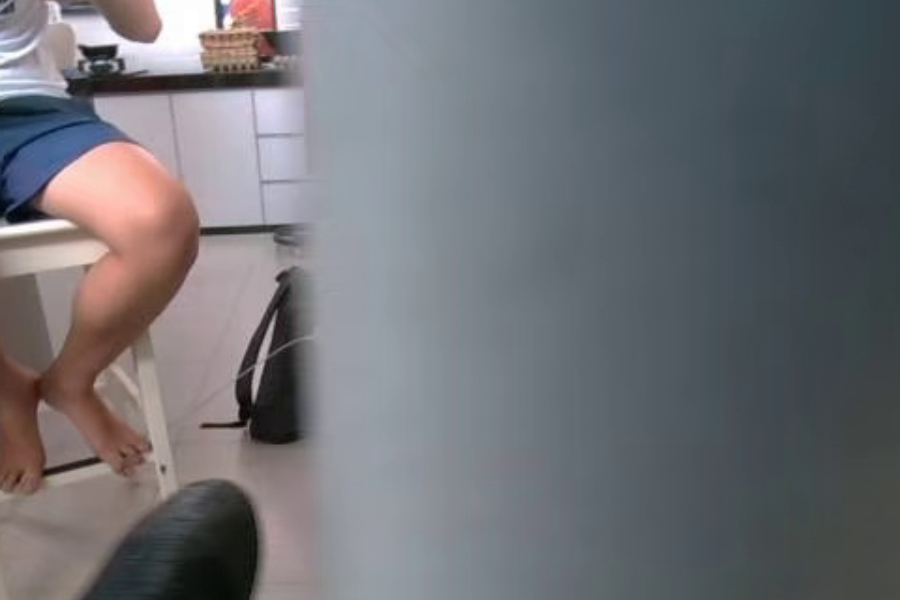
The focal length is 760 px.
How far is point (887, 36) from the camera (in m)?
0.063
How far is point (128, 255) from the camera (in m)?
1.016
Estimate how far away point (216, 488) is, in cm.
10.0
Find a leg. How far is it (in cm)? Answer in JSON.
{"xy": [111, 190], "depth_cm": 100.1}
